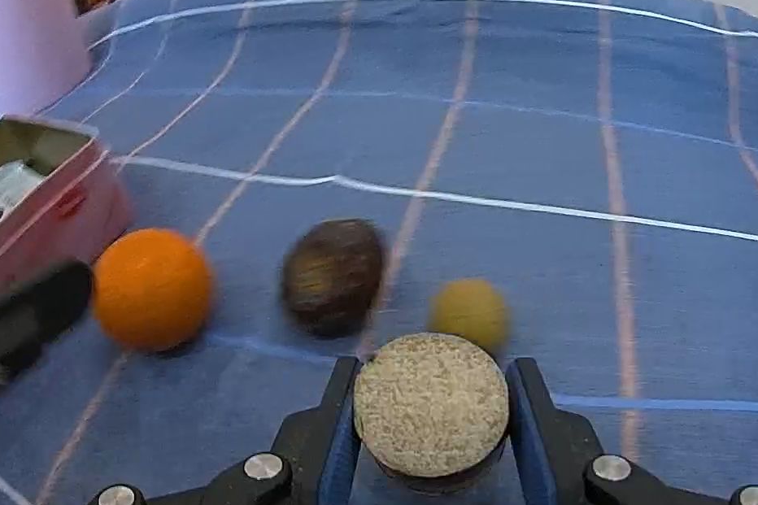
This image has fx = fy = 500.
Question: What's the minimum gripper opening that fits around the pale speckled round fruit at (431, 404), in millimeters?
Answer: around 32 mm

Question: How far does the camera sit from the pale speckled round fruit at (431, 404), in millimeters?
Answer: around 99 mm

